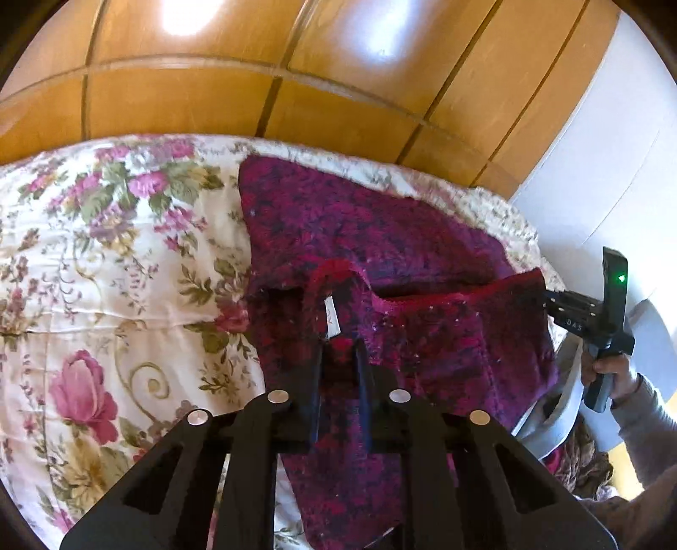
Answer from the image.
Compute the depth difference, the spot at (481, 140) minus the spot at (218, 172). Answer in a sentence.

How much farther the spot at (481, 140) is than the spot at (218, 172) from the camera: 40.2cm.

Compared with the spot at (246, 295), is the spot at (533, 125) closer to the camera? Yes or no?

No.

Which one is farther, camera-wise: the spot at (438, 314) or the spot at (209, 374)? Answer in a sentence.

Given the spot at (438, 314) and the spot at (209, 374), the farther one from the lens is the spot at (438, 314).

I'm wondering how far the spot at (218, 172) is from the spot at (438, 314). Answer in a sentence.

The actual distance between the spot at (438, 314) and the spot at (218, 172) is close to 31.4cm.

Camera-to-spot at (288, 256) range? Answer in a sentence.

Relative to the camera, the spot at (288, 256) sits at a depth of 18.4cm.

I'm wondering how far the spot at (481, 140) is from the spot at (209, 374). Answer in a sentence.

A straight line from the spot at (209, 374) to the spot at (481, 140) would be 97.8cm long.

